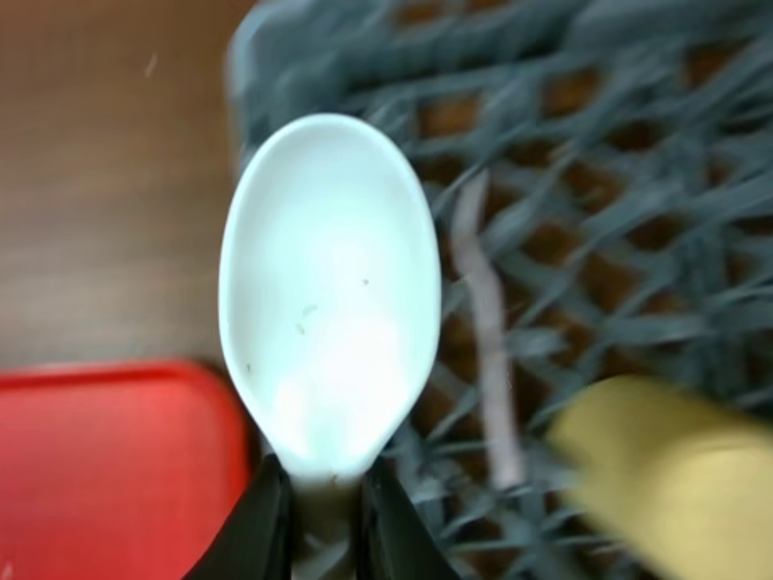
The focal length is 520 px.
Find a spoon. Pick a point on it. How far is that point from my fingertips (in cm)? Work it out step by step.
Where the fingertips would meet: pixel (323, 480), depth ≈ 9.5 cm
Spoon: pixel (327, 263), depth ≈ 10.1 cm
Ahead = object depth - fingertip depth = 10.1 - 9.5 = 0.6 cm
Right of the fingertips ≈ 0.1 cm
Down from the fingertips ≈ -4.0 cm
Total distance = √(ahead² + right² + down²) = √(0.6² + 0.1² + (-4.0)²) = 4.0 cm
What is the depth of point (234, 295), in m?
0.102
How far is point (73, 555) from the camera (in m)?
0.326
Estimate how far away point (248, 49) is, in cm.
23.3
